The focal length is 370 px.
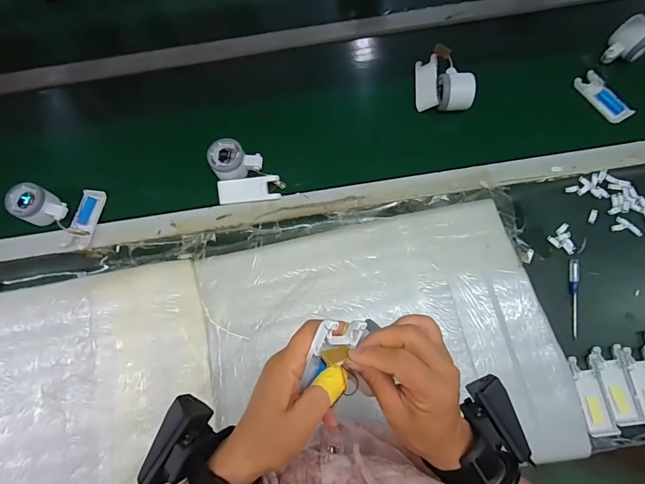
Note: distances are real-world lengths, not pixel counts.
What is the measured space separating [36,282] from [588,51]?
102.6cm

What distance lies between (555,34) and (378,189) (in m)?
0.452

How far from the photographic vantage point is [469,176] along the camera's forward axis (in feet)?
2.054

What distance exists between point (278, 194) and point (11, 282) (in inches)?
17.64

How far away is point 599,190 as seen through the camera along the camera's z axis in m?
0.610

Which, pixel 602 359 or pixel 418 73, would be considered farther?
pixel 418 73

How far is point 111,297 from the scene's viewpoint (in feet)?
1.913

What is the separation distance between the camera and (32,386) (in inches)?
21.54

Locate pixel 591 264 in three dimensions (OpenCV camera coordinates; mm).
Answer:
(415, 36, 575)

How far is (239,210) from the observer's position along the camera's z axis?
62.8 cm

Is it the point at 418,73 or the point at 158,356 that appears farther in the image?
the point at 418,73

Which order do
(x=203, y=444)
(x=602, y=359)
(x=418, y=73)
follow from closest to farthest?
(x=203, y=444) < (x=602, y=359) < (x=418, y=73)

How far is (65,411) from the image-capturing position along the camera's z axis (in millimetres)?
535

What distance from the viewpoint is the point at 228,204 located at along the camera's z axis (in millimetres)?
634

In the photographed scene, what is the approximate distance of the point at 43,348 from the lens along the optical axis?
0.569 metres

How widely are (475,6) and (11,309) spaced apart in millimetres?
971

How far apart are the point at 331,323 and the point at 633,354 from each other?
510 mm

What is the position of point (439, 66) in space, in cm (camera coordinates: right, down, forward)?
(20.6, -30.8, 67.0)

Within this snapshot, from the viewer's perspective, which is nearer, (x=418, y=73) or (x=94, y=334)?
(x=94, y=334)

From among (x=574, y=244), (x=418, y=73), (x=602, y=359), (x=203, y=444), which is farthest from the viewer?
(x=418, y=73)

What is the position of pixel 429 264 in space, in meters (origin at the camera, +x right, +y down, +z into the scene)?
(0.166, 0.036, 0.576)

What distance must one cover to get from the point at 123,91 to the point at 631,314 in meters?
0.962

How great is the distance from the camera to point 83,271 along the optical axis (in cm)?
60.7
